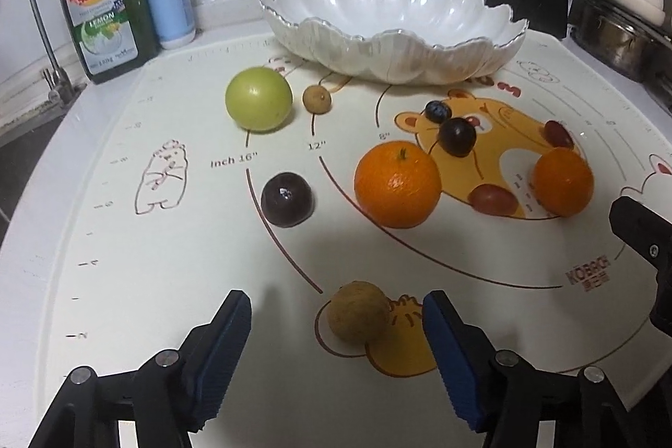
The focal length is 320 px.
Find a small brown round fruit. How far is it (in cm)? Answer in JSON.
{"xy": [358, 309], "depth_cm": 12.7}
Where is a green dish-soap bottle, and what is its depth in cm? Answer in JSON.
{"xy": [112, 40], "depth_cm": 29.4}
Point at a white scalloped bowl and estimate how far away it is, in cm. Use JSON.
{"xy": [390, 31], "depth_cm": 19.1}
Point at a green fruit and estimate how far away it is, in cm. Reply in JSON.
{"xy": [260, 99], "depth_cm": 20.4}
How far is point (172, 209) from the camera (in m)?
0.19
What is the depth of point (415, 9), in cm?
36.5
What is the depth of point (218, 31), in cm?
40.7
